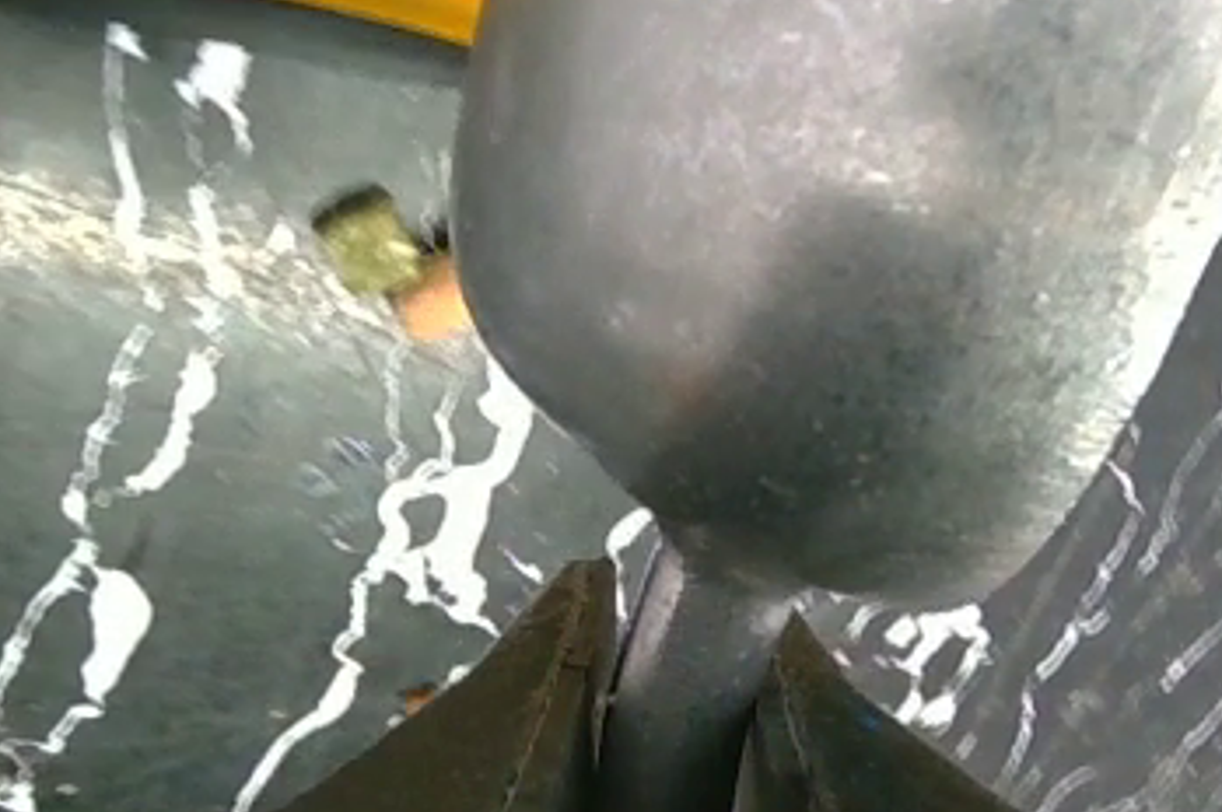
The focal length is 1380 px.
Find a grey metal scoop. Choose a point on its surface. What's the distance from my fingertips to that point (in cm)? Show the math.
Where the fingertips would meet: at (671, 602), depth ~ 14.9 cm
Grey metal scoop: at (891, 47), depth ~ 8.3 cm
Ahead = object depth - fingertip depth = 8.3 - 14.9 = -6.6 cm
Right of the fingertips ~ 1.4 cm
Down from the fingertips ~ -4.2 cm
Distance = sqrt(ahead**2 + right**2 + down**2) = sqrt((-6.6)**2 + 1.4**2 + (-4.2)**2) = 7.9 cm
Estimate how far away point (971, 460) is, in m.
0.094
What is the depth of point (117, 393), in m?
0.209
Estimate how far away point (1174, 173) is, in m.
0.088
